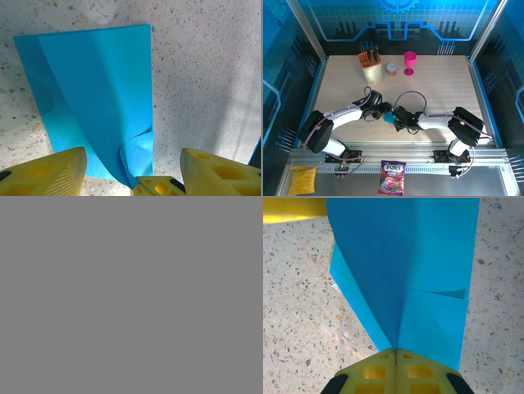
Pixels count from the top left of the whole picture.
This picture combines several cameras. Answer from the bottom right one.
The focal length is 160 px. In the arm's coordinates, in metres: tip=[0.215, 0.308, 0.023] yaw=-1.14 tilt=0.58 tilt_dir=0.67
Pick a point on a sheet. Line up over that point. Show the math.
Sheet: at (413, 259)
Spot straight below the gripper: (399, 352)
Gap right in the picture: about 0.011 m
Gap up in the picture: about 0.061 m
Picture right, in the arm's axes = (cos(yaw), sin(yaw)) = (cos(-1.14), sin(-1.14)) = (0.418, -0.909)
Picture up, in the arm's axes = (-sin(yaw), cos(yaw)) = (0.909, 0.418)
Move = gap right * picture right + gap up * picture up = 0.011 * (0.418, -0.909) + 0.061 * (0.909, 0.418) = (0.060, 0.015) m
Goal = tip + move = (0.215, 0.308) + (0.060, 0.015) = (0.275, 0.323) m
Length of the move = sqrt(0.060^2 + 0.015^2) = 0.062 m
Lined up before moving (within 0.02 m)? 0.062 >= 0.02, so no
